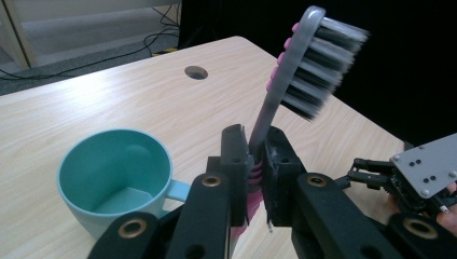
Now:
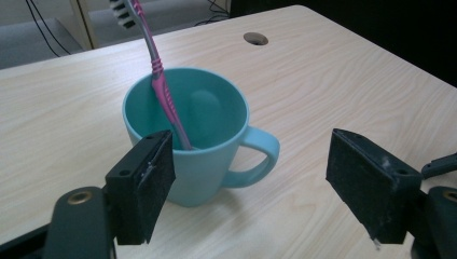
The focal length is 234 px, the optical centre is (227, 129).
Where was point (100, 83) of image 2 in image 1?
[36, 127]
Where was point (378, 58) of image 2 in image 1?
hidden
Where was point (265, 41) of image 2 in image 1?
[205, 74]
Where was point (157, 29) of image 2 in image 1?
[105, 41]
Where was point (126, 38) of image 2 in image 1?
[68, 52]
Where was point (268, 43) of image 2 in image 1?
[208, 77]
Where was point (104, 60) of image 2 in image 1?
[40, 101]
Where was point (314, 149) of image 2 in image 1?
hidden
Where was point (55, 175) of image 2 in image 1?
out of view
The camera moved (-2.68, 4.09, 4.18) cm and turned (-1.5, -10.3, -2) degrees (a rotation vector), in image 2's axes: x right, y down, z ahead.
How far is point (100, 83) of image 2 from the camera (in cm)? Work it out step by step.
In image 1: (36, 127)
Lens distortion: small
Corrected for the turn = (36, 127) rotated by (1.5, 10.3, 2) degrees = (98, 116)
Parallax in y = 116 - 83 = 33 px
Pixels from centre = 116 - 129 = -13 px
Depth = (focal length * move down - pixels from centre * move ahead) / parallax = (234 * 4.09 - (-13) * 4.18) / 33 = (957.06 - (-54.34)) / 33 = 1011.4 / 33 = 30.6 cm
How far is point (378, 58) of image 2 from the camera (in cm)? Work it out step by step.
In image 1: hidden, so can't triangulate
Estimated depth ≈ 47.4 cm
